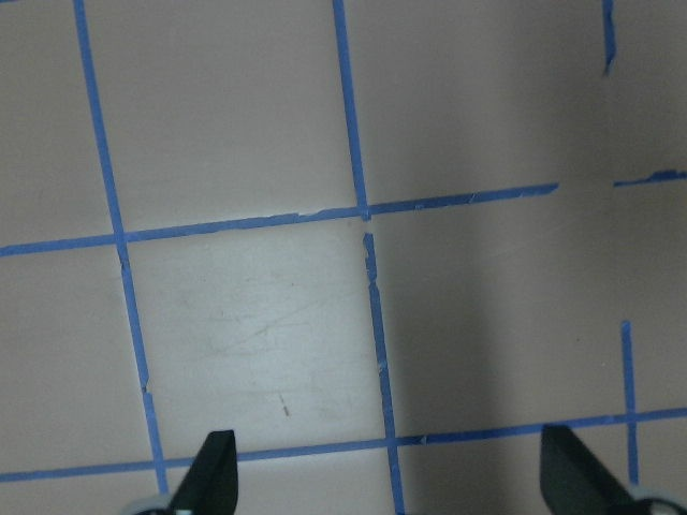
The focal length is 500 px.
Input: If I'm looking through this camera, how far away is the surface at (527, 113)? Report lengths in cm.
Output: 46.4 centimetres.
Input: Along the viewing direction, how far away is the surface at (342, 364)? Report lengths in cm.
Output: 50.3 centimetres.
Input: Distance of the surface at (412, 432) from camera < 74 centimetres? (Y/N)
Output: Y.
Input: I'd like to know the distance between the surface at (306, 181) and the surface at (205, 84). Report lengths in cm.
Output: 12.8 centimetres.
